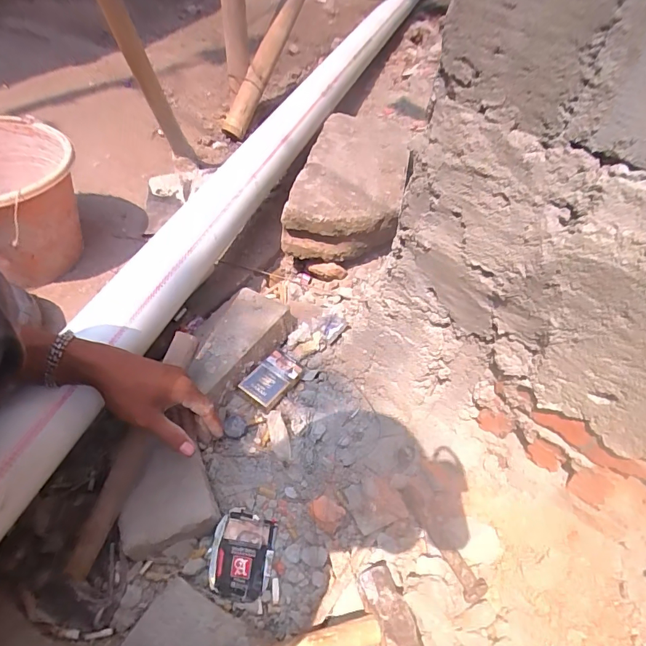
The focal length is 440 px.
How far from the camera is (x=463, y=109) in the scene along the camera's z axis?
34.0 centimetres

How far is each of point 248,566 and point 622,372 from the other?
446mm

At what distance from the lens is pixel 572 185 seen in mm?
308

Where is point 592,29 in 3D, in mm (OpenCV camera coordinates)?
(162, -176, 261)

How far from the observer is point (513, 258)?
358 mm

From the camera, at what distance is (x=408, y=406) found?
0.608 metres

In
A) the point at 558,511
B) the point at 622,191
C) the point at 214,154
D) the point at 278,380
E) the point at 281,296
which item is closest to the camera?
the point at 622,191

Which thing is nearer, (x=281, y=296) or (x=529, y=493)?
(x=529, y=493)

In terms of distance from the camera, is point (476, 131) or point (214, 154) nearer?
point (476, 131)

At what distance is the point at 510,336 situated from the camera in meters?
0.417

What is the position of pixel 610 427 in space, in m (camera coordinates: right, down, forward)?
(0.260, 0.095, 0.395)

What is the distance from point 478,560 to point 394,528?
0.331 feet

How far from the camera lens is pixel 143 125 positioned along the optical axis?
3.603 feet

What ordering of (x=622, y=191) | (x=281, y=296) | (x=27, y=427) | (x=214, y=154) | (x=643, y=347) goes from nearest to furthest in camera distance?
(x=622, y=191), (x=643, y=347), (x=27, y=427), (x=281, y=296), (x=214, y=154)

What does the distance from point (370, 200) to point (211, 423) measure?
0.462 metres

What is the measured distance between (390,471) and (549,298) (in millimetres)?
311

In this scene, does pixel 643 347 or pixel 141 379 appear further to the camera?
pixel 141 379

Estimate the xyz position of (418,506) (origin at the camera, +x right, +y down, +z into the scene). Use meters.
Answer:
(0.120, 0.231, 0.548)

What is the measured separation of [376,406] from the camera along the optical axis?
647 millimetres

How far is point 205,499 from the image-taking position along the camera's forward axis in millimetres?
513

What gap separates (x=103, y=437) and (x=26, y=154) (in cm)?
53.4

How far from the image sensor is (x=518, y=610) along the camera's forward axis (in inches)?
18.90

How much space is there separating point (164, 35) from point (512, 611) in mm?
2143
